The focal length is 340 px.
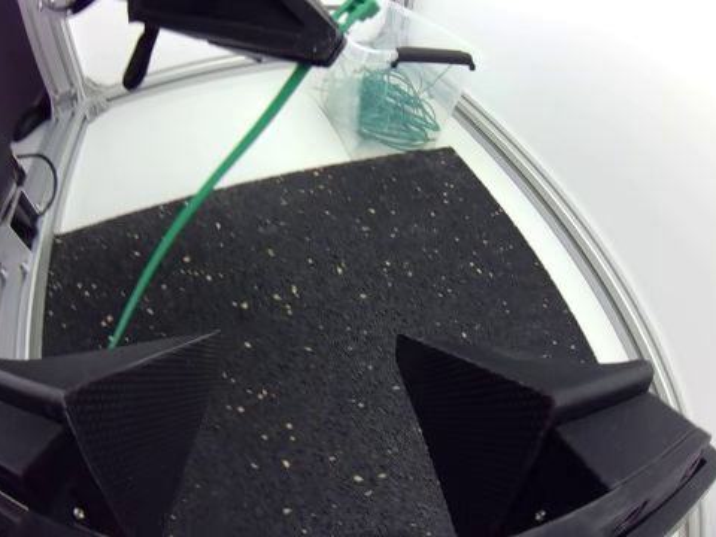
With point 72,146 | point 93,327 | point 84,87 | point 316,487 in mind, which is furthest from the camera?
point 84,87

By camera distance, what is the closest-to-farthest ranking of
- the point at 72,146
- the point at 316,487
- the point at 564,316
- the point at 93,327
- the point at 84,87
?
the point at 316,487
the point at 93,327
the point at 564,316
the point at 72,146
the point at 84,87

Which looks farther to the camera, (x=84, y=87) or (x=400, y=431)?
(x=84, y=87)

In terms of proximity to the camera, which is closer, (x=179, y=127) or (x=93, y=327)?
(x=93, y=327)

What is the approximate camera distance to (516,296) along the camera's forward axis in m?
0.357

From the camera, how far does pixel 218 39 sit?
0.082 m

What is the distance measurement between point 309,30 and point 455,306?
0.306 meters

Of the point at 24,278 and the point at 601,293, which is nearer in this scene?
the point at 24,278

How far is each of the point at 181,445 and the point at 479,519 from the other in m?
0.076

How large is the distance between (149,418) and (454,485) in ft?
0.241

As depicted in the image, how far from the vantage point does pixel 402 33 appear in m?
0.489

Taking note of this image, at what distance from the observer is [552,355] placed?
32.1cm

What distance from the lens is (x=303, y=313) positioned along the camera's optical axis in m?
0.313

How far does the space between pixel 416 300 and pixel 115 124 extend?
585 millimetres

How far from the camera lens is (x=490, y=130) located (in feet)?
1.662

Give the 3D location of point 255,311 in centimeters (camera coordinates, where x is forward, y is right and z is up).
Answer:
(30.7, -9.5, -4.1)

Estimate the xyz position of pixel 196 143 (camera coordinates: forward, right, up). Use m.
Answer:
(0.442, -0.239, 0.187)

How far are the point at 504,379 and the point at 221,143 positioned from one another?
1.627ft

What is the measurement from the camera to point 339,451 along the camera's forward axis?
25.0 centimetres

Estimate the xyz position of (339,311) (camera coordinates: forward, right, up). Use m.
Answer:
(0.320, -0.017, -0.040)

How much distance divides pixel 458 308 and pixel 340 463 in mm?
189

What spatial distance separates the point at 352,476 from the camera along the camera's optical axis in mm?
239

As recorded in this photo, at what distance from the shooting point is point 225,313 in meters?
0.300
